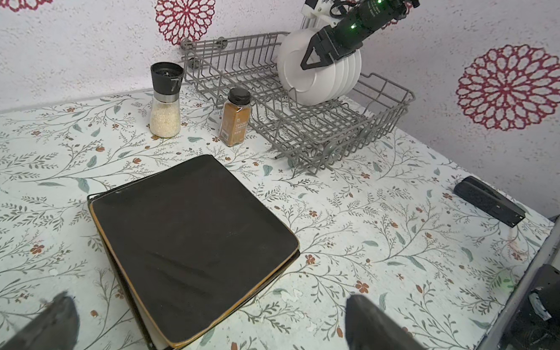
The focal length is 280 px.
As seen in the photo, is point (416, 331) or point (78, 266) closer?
point (78, 266)

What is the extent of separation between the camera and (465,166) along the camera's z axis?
830 mm

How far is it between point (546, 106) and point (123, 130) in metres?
0.858

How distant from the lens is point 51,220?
34.6 cm

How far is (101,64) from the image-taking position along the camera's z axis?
0.574 meters

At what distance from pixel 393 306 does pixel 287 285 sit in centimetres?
14.4

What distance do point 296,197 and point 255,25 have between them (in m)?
0.565

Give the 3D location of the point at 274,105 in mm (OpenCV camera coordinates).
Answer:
(-22, -174, 749)

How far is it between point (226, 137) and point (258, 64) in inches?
17.28

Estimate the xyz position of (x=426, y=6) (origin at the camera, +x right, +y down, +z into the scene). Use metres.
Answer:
(0.350, -0.395, 0.773)

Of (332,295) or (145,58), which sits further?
(145,58)

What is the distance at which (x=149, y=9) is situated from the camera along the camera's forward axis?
1.917ft

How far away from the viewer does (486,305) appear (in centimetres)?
49.3

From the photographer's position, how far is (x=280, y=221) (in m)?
0.402

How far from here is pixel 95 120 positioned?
0.513m

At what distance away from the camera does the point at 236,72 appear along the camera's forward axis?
82.6 centimetres
